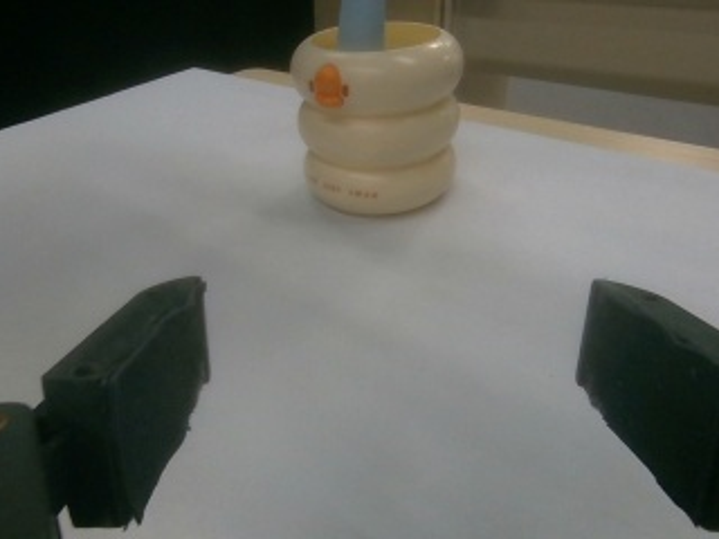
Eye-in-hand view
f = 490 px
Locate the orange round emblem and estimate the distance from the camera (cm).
(326, 86), 26.5 centimeters
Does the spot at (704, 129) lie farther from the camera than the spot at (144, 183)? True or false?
true
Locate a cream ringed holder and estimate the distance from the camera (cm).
(380, 111), 27.4 centimeters
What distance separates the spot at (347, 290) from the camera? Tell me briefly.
Roughly 26.1 centimeters.
